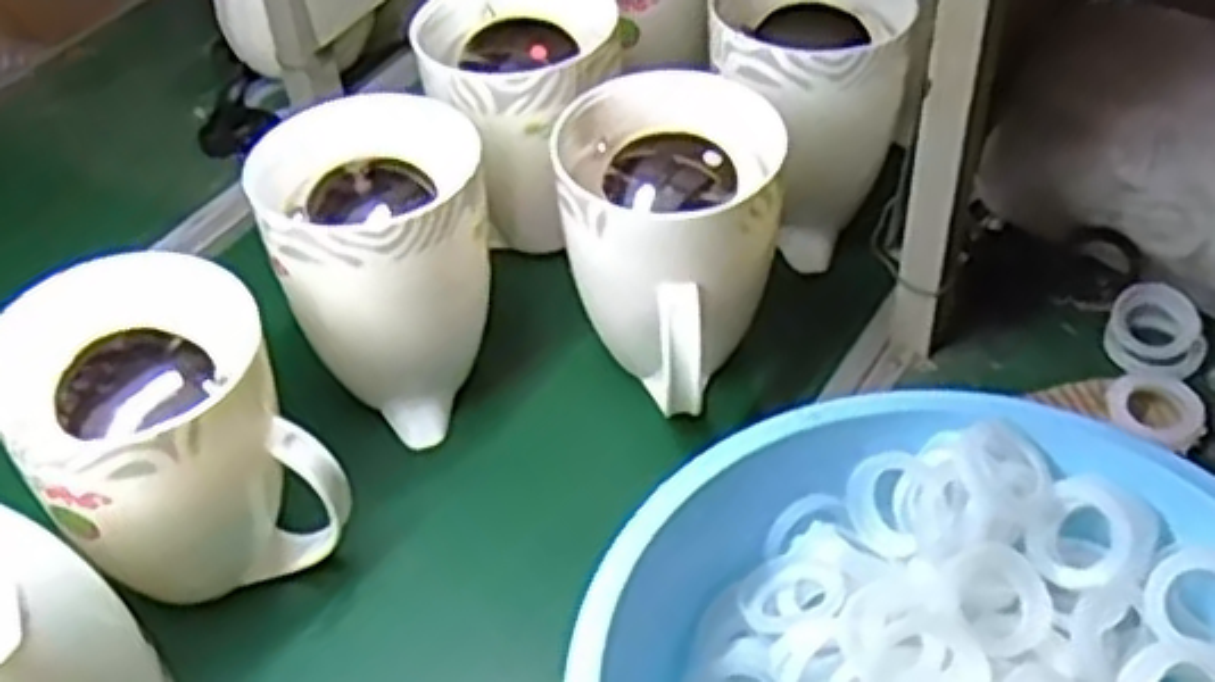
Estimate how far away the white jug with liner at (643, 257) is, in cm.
85.8
